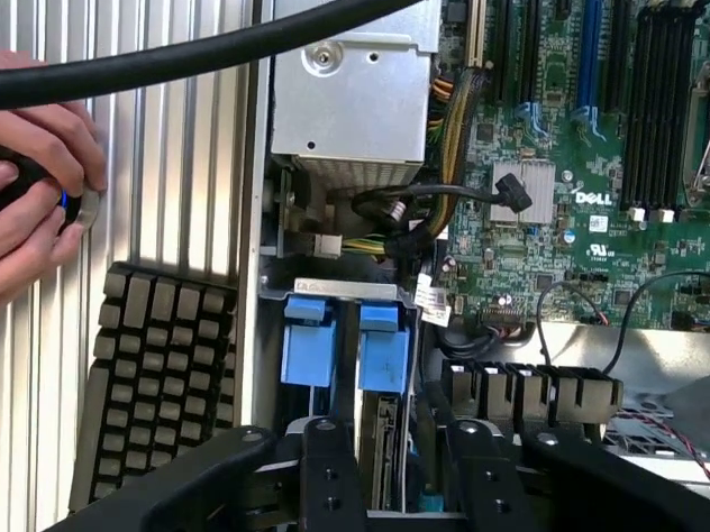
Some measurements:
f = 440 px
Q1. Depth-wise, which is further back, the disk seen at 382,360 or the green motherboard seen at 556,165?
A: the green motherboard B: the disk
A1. A: the green motherboard

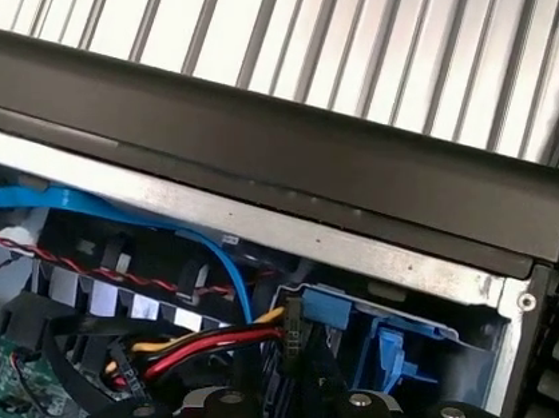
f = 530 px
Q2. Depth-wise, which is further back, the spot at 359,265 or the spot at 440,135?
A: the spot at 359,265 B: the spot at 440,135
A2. B: the spot at 440,135

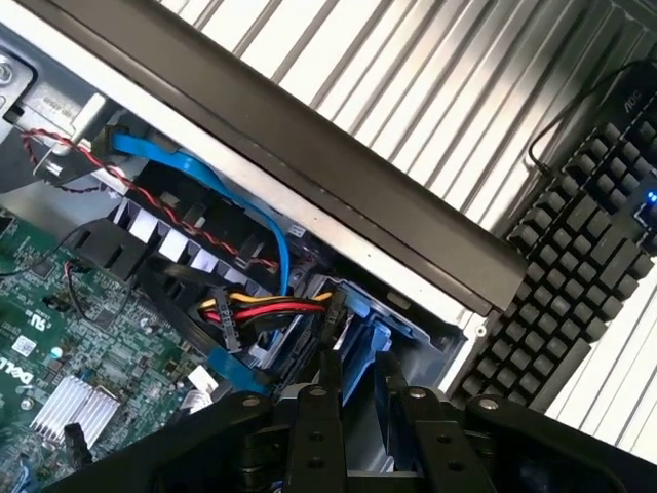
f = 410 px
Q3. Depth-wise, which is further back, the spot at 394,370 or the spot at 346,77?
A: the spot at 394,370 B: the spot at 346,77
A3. B: the spot at 346,77

